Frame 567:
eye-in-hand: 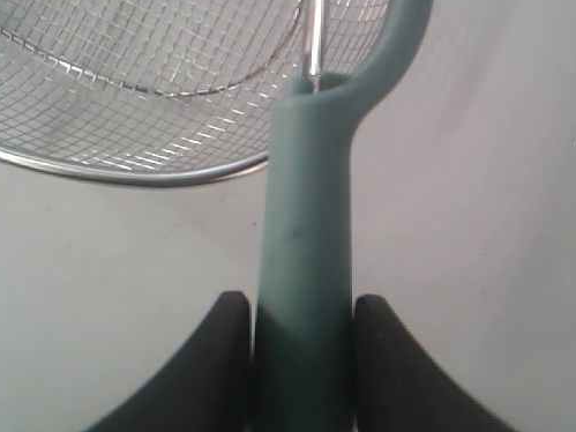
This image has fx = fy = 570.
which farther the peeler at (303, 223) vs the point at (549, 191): point at (549, 191)
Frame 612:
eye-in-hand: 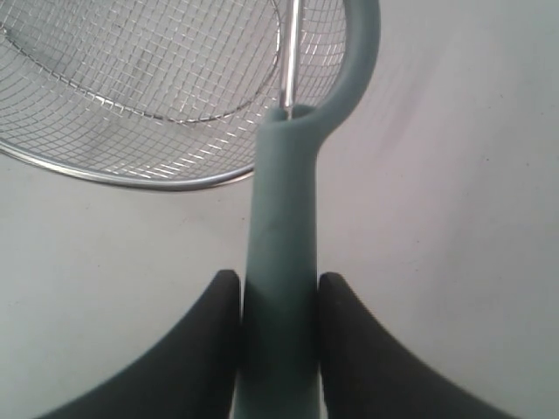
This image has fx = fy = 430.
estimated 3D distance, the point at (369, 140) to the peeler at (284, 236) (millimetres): 175
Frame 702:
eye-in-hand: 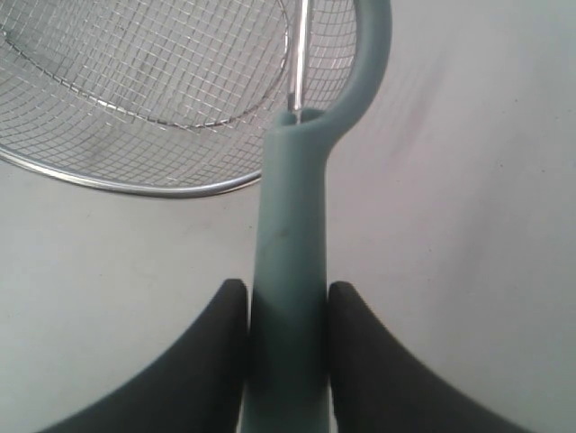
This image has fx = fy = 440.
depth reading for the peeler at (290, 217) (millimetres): 111
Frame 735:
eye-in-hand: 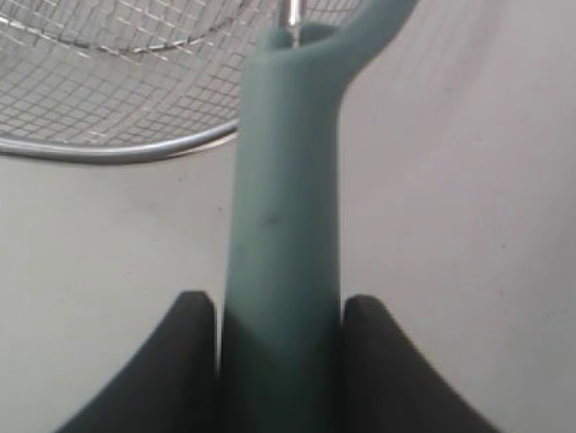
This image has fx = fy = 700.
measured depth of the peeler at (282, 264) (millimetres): 109
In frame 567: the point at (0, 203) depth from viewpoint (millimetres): 291
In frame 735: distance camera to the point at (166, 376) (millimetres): 89
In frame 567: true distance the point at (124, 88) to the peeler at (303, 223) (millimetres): 200
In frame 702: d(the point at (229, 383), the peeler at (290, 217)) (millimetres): 47
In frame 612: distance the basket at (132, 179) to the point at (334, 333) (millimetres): 170
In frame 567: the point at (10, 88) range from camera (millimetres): 286
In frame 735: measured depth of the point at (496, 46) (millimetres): 264
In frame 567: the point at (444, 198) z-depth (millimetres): 266
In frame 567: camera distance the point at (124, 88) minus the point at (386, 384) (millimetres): 198
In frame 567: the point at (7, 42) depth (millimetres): 286
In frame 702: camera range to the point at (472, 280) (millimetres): 263
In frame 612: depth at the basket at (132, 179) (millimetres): 226
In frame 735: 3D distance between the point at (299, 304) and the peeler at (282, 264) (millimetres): 7
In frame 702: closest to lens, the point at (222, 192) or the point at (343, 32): point at (222, 192)
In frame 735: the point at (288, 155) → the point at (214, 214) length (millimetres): 165
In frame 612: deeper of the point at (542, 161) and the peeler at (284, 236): point at (542, 161)
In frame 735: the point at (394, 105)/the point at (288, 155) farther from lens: point at (394, 105)
